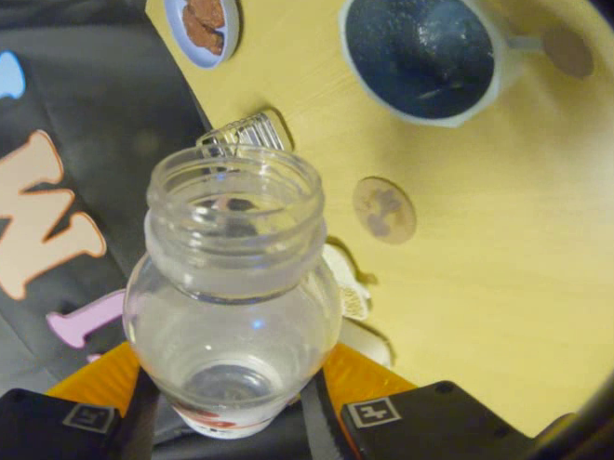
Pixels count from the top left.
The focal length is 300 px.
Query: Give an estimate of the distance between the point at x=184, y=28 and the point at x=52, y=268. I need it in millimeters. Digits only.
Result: 643
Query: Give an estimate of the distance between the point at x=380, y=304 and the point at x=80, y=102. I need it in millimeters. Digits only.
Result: 757
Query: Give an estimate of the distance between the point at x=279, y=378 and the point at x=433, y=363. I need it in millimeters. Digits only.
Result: 383
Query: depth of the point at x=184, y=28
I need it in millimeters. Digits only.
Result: 349
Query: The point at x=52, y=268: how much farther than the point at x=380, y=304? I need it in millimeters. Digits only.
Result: 105
